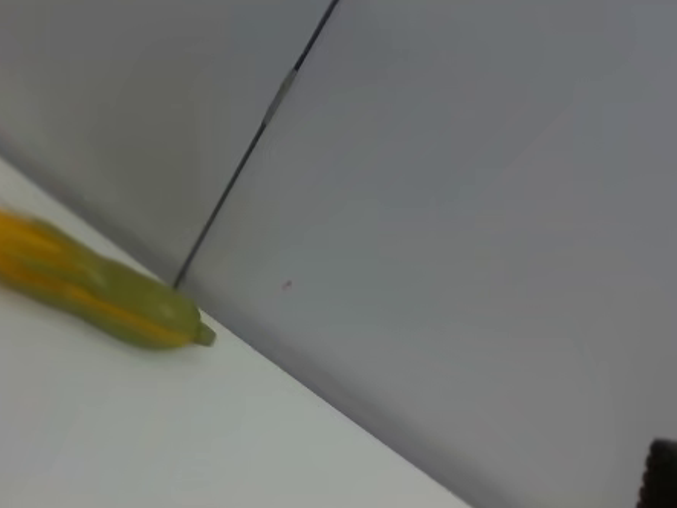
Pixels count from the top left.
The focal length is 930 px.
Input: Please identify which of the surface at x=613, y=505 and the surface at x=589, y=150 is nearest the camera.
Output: Pretty sure it's the surface at x=589, y=150.
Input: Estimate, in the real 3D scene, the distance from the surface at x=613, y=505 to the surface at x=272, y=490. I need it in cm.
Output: It comes to 23.9 cm.
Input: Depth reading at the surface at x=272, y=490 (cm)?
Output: The camera is 64.9 cm from the surface at x=272, y=490.
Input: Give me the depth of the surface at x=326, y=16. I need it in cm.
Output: The camera is 51.8 cm from the surface at x=326, y=16.
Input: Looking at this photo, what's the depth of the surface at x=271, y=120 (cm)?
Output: Roughly 57.7 cm from the viewpoint.
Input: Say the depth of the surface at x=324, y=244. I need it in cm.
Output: I'd say 62.4 cm.
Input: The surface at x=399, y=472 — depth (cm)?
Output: Roughly 71.2 cm from the viewpoint.
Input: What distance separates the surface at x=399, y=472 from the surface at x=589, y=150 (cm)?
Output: 31.4 cm
